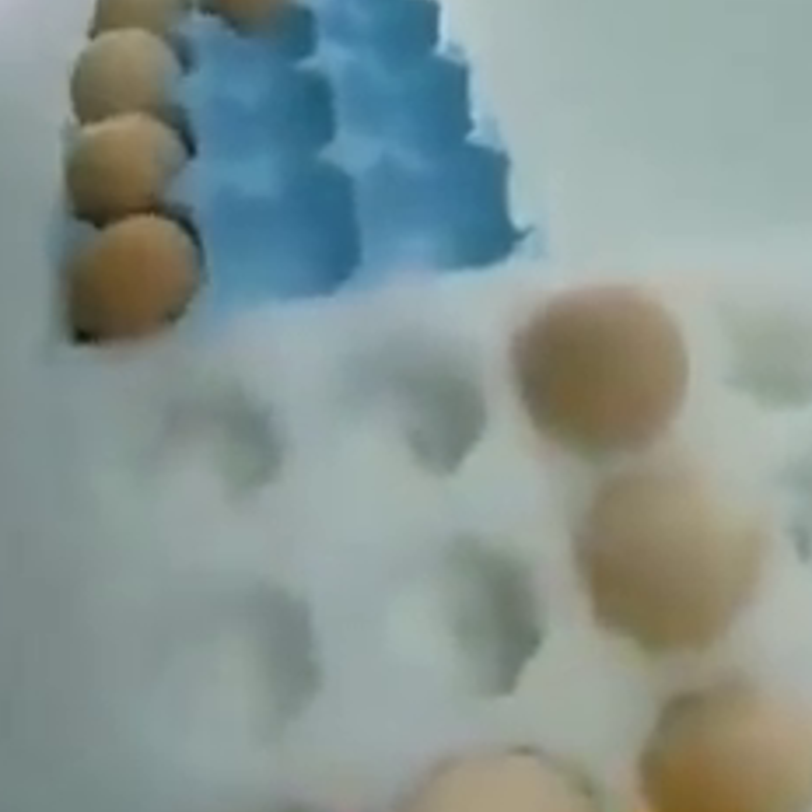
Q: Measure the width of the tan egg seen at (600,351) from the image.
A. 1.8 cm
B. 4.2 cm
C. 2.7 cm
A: B
